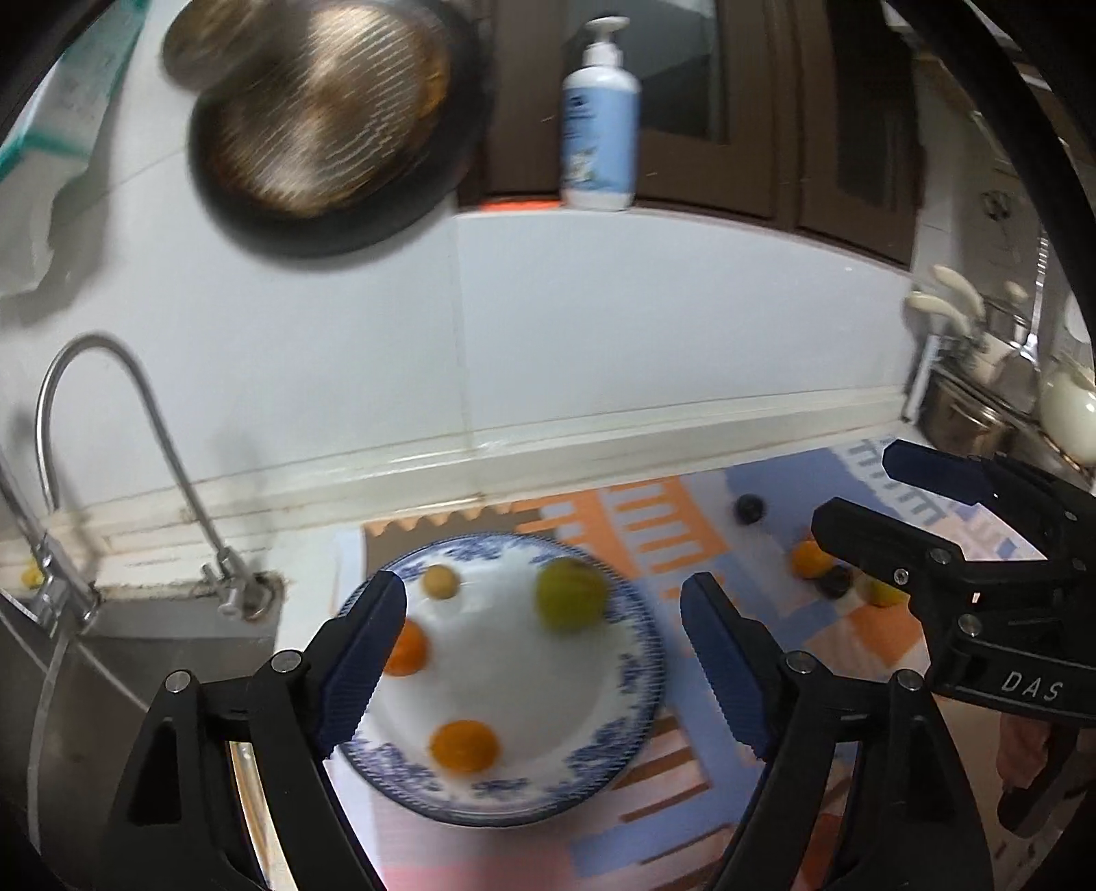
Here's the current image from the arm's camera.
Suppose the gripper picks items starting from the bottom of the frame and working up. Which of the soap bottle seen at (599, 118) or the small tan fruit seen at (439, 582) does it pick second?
the soap bottle
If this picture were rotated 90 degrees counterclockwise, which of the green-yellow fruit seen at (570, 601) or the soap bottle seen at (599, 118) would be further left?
the soap bottle
